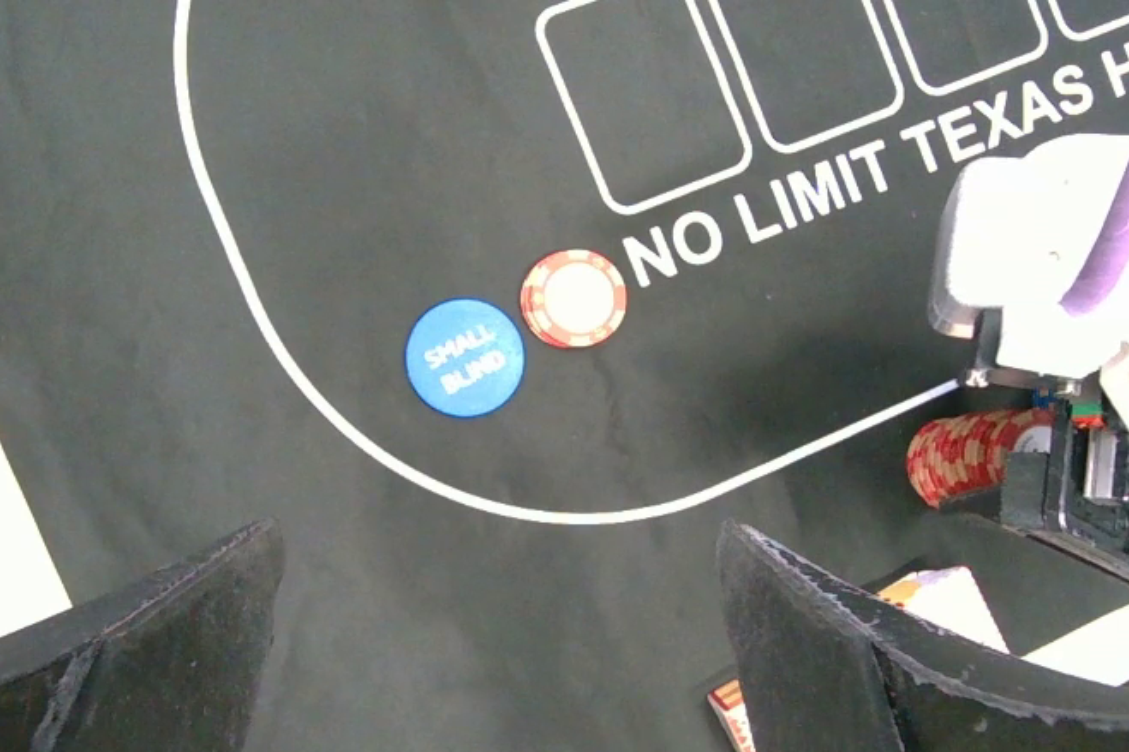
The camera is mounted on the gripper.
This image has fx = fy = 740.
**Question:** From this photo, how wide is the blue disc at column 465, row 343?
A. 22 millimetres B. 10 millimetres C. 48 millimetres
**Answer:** C

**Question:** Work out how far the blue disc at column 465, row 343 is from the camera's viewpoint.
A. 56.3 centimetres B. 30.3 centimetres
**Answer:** B

